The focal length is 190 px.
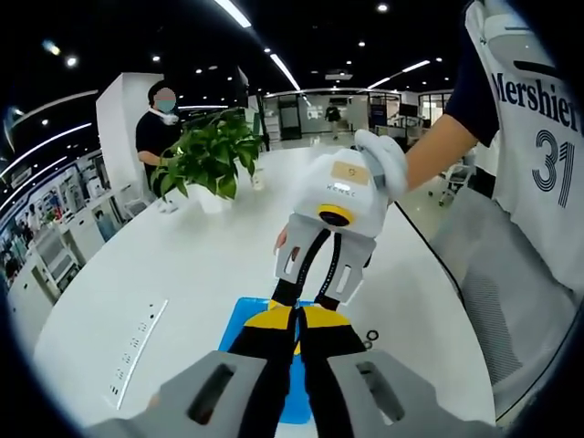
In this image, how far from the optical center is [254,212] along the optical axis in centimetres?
61.8

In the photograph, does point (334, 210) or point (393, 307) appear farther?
point (393, 307)

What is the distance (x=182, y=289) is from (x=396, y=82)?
22.189 feet

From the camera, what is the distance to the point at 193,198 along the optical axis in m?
0.825

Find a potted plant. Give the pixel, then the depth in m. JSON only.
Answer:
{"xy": [206, 154], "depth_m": 0.480}

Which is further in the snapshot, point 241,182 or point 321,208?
point 241,182

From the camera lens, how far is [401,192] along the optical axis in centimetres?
12.9

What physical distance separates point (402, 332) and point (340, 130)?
21.160ft

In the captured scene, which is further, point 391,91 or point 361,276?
point 391,91

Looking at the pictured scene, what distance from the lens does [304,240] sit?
0.581 feet

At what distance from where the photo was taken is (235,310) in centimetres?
24.2

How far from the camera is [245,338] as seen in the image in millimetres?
69

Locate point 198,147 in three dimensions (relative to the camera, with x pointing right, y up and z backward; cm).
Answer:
(-29.6, 22.3, -50.6)

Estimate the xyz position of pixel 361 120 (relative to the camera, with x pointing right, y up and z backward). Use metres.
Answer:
(2.197, 3.271, -5.477)

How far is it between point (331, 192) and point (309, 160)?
3.675ft

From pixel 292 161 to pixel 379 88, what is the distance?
235.55 inches

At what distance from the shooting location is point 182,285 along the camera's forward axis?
1.159 ft

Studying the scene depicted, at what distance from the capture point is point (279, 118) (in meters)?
5.803
